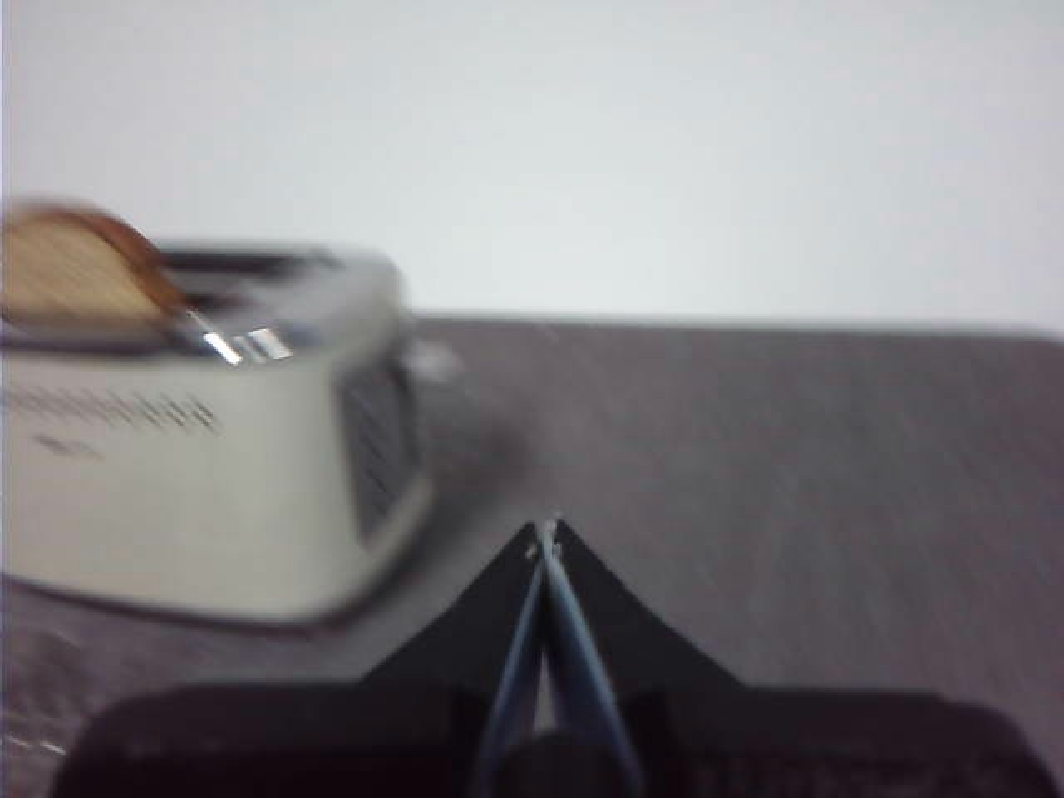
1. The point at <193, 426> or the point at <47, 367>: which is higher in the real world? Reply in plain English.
The one that's higher is the point at <47, 367>.
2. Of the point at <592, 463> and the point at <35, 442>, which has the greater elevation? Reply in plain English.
The one that's higher is the point at <35, 442>.
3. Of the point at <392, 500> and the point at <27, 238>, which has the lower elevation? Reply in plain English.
The one that's lower is the point at <392, 500>.
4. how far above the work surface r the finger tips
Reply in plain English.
To bring its tips level with the work surface, the hand must descend 21.5cm.
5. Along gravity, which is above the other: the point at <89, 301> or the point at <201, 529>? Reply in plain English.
The one that's higher is the point at <89, 301>.
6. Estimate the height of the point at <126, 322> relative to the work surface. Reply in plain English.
Relative to the work surface, the height of the point at <126, 322> is 17.9cm.
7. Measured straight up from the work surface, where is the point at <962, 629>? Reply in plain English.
Relative to the work surface, the height of the point at <962, 629> is 0.0cm.
